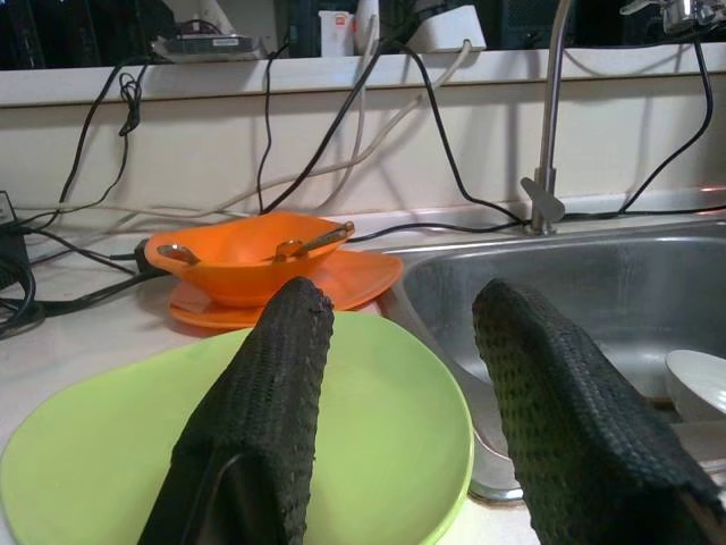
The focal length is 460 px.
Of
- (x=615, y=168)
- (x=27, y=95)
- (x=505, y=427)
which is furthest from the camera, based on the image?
(x=615, y=168)

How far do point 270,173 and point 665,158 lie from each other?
0.580 m

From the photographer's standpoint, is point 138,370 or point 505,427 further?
point 138,370

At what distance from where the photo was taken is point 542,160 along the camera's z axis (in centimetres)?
59.2

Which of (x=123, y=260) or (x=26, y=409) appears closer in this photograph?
(x=26, y=409)

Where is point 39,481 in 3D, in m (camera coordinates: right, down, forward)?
(-0.148, 0.095, 0.206)

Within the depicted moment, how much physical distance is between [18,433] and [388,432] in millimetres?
190

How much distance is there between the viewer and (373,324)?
1.110 feet

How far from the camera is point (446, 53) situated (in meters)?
0.546

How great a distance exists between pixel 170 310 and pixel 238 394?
35.8 centimetres

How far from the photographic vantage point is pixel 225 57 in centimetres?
50.8

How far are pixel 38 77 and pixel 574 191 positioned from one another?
0.708 m

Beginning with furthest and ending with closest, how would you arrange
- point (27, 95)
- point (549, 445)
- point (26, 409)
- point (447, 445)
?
point (27, 95) > point (26, 409) > point (447, 445) > point (549, 445)

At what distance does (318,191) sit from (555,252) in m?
0.321

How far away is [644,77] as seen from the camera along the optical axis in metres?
0.624

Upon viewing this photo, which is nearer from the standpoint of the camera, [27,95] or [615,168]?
[27,95]

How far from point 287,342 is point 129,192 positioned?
0.595m

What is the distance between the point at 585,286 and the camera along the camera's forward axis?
1.976 ft

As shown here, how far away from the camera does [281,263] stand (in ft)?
1.201

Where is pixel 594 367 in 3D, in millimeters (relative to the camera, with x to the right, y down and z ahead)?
(34, 14, 67)

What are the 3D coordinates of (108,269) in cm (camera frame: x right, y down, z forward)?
(-30.8, -0.3, 54.1)

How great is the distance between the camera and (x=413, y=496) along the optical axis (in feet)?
0.617

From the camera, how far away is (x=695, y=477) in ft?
0.179
